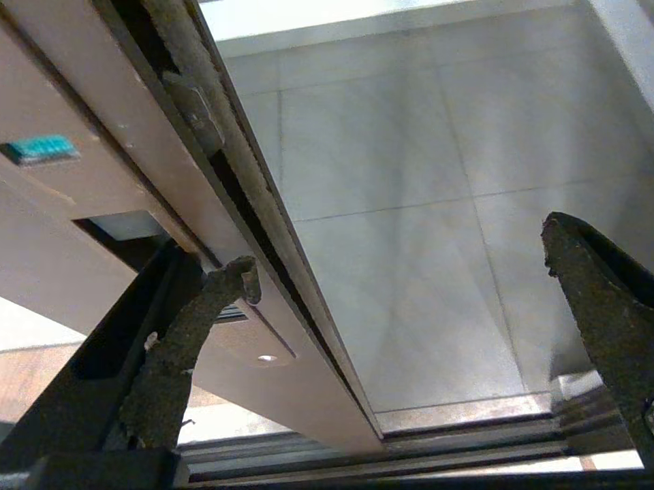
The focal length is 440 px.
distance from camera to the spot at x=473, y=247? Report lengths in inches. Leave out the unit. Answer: 53.2
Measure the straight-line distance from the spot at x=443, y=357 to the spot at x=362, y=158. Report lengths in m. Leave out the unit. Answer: 0.725
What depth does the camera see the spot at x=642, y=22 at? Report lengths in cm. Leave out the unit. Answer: 135.1
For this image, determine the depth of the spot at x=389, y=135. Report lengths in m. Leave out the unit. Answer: 1.566
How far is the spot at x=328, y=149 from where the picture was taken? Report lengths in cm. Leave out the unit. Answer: 158.6
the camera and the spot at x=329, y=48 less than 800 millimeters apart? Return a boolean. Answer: false
